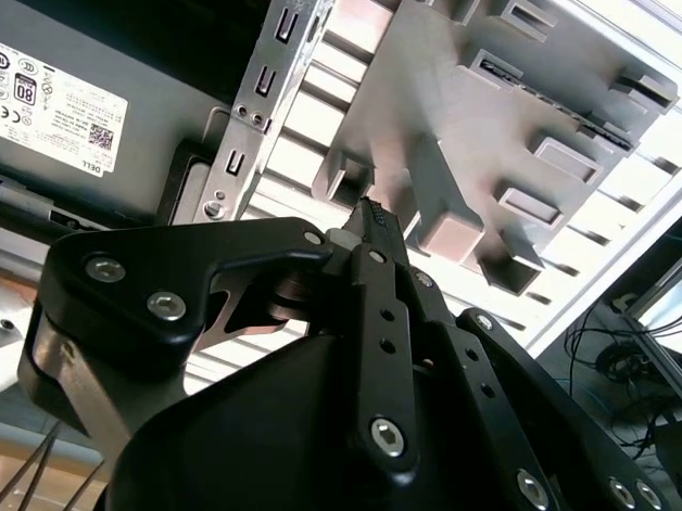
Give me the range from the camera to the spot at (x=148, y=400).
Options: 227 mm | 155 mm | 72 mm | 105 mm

72 mm

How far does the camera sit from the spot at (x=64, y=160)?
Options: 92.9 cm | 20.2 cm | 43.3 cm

20.2 cm

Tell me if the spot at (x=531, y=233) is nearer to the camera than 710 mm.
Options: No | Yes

Yes

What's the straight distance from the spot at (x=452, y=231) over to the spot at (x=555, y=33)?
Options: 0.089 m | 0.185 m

0.185 m

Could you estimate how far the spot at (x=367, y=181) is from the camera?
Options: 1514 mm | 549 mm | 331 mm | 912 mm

331 mm

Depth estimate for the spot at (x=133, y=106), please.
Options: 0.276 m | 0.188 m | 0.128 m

0.188 m

